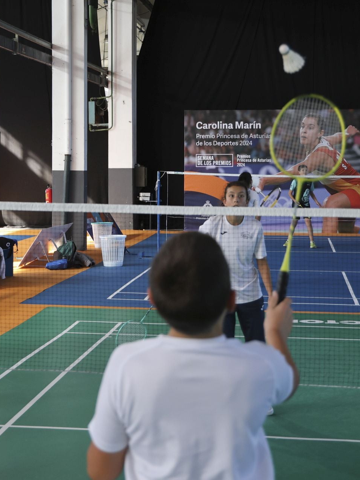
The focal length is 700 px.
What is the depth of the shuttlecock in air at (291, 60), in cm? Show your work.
Edges: (286, 44), (287, 73)
Physical size ≈ 16.8 cm
Size in pixels = √((287 − 286)² + (73 − 44)²) = 29 px
Distance from the camera = focal length × physical size / size in pixels = 700 × 16.8 / 29 = 405.5 cm
